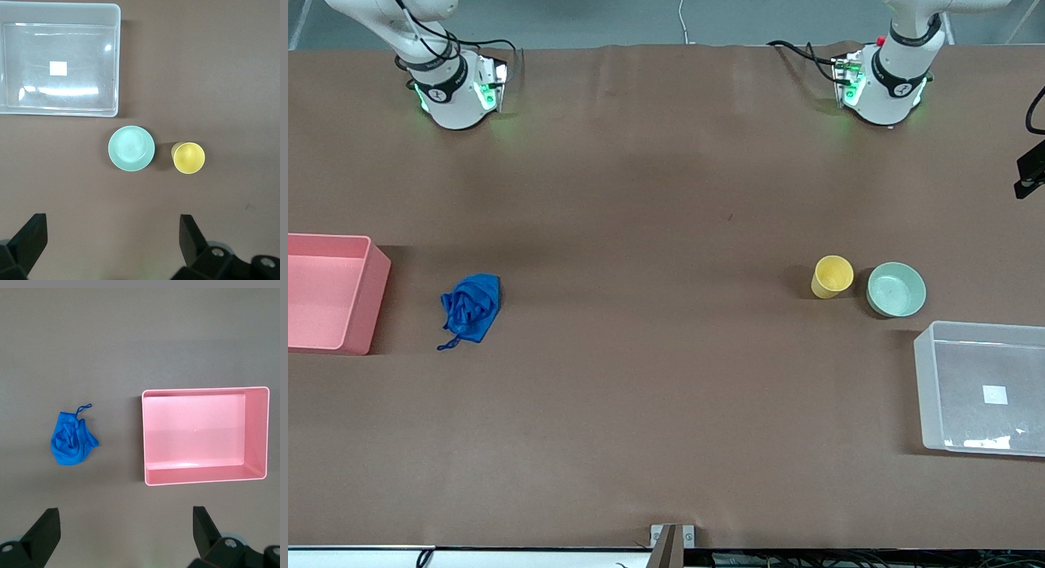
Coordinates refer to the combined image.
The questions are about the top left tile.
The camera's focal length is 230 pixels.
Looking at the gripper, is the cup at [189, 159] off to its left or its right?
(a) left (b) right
b
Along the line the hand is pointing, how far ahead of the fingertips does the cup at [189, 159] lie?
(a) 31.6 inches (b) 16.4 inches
b
